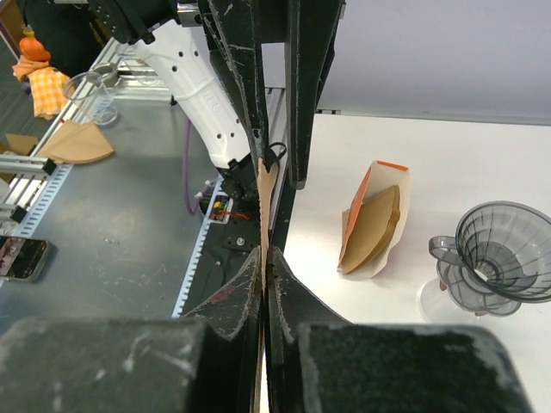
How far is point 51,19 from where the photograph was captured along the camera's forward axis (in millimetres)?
1141

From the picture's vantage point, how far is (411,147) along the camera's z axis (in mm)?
653

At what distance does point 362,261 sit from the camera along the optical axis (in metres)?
0.510

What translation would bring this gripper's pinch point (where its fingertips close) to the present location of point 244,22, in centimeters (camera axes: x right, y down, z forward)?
(-0.7, -8.4, -3.5)

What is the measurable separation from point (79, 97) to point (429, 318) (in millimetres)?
910

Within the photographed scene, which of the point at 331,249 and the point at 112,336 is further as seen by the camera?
the point at 331,249

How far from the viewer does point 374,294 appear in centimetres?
52.0

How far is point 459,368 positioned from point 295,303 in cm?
5.6

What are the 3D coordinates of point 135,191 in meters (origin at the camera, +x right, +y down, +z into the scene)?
(-0.283, -0.036, 0.681)

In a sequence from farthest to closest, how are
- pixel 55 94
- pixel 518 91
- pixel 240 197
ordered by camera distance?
pixel 55 94 → pixel 518 91 → pixel 240 197

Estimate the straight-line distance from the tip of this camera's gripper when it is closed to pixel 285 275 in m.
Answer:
0.042

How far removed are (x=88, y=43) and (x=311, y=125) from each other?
1.422 m

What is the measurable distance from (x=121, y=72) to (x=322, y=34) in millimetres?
918

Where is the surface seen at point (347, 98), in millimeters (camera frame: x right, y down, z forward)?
(164, -252, 766)

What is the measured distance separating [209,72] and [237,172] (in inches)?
5.55

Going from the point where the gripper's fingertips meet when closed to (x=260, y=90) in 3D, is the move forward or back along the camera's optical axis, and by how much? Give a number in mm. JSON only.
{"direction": "back", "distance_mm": 25}

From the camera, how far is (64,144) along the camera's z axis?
0.753 meters

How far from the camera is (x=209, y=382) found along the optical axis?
0.106 feet

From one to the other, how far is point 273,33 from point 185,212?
1.705 feet

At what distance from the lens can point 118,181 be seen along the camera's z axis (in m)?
0.698

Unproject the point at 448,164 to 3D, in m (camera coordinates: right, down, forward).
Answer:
(0.321, -0.083, 0.623)

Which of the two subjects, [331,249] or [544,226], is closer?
[544,226]

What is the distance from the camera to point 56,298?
58.0cm

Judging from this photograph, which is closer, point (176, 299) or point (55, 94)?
point (176, 299)

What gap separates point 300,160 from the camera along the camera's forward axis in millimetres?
134

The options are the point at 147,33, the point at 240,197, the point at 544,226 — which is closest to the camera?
the point at 544,226

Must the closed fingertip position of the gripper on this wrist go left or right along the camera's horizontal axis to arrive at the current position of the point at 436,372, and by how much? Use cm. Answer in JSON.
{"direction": "right", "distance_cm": 1.9}
